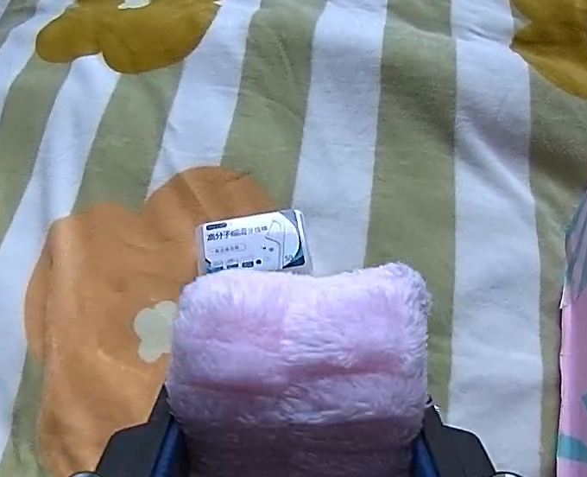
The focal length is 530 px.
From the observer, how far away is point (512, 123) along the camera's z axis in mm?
444

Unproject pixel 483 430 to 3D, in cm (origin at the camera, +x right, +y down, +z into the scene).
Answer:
(13.6, 13.6, 34.1)

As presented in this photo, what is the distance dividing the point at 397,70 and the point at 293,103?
0.10 m

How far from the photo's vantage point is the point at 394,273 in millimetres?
102

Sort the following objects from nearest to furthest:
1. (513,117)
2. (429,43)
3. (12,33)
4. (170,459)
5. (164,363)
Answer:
(170,459) → (164,363) → (513,117) → (429,43) → (12,33)

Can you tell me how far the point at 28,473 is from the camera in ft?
1.12

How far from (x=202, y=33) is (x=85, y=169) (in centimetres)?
19.6

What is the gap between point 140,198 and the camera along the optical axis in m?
0.47

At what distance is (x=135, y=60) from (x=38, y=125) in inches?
5.06

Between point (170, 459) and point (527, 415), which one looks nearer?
point (170, 459)

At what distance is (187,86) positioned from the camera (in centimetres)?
51.8

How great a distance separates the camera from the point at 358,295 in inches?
3.86

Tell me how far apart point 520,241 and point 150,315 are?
1.020 ft

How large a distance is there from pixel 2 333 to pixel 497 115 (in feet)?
1.58

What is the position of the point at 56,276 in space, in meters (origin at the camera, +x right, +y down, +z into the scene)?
(-0.205, 0.033, 0.425)

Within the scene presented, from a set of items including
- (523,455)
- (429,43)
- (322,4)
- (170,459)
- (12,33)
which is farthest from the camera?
(12,33)

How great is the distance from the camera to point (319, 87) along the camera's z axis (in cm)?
49.5

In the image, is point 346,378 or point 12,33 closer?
point 346,378

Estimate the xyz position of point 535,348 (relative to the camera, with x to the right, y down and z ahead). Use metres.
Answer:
(0.185, 0.083, 0.367)

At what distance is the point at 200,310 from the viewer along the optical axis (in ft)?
0.32

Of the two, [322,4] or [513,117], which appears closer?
[513,117]

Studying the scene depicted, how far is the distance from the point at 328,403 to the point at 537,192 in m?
0.41

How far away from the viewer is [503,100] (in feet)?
1.47
